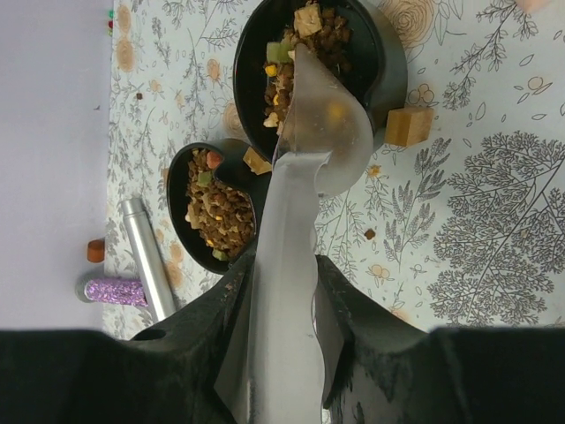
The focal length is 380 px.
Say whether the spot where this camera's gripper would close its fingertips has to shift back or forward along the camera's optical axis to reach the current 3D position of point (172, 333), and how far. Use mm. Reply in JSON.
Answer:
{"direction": "back", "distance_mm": 75}

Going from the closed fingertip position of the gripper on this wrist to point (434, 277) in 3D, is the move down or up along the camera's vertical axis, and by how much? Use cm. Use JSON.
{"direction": "down", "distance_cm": 3.1}

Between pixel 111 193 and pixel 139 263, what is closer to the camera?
pixel 139 263

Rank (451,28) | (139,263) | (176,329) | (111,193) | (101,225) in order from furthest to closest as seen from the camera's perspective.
(101,225), (111,193), (139,263), (451,28), (176,329)

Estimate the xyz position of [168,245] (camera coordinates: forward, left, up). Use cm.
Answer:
(52.8, 15.8, -4.6)

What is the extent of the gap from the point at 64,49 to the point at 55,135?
114 mm

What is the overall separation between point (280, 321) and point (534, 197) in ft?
0.66

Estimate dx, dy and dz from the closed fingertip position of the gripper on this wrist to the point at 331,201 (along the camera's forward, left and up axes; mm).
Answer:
(186, -42, 29)

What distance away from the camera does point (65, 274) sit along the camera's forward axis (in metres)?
0.66

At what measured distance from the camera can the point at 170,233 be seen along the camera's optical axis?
51.6 cm

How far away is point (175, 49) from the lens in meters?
0.41

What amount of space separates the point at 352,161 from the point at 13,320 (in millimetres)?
684

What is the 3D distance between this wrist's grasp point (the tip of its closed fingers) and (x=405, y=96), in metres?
0.16

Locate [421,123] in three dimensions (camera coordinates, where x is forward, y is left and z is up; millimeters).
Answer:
(239, -88, 56)

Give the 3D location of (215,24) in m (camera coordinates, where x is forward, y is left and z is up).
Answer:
(0.364, 0.063, 0.178)

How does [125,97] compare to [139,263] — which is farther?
[139,263]

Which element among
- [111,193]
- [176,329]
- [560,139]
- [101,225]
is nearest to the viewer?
[176,329]

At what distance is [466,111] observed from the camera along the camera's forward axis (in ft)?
0.81

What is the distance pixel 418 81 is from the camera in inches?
10.26

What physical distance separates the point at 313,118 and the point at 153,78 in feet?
1.12

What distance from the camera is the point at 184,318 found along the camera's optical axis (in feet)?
0.28

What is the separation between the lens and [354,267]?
13.28 inches

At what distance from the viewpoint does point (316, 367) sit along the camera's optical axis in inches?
4.68

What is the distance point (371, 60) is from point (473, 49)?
0.06 metres

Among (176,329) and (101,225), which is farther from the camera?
(101,225)

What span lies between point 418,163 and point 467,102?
2.06 inches

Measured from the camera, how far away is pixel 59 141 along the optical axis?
1.721 ft
